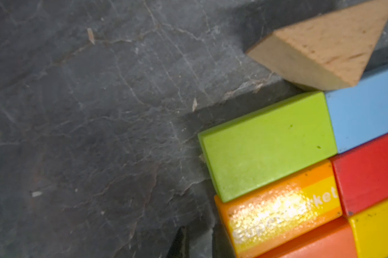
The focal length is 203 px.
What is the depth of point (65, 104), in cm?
8.9
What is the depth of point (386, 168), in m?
0.10
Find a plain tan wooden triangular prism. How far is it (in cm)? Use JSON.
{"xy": [324, 51], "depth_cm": 7.9}
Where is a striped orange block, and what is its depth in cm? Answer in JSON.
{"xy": [279, 213], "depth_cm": 9.6}
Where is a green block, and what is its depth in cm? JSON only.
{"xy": [267, 144], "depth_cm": 9.2}
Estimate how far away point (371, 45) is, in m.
0.08
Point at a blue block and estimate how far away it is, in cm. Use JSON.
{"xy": [381, 101], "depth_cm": 10.0}
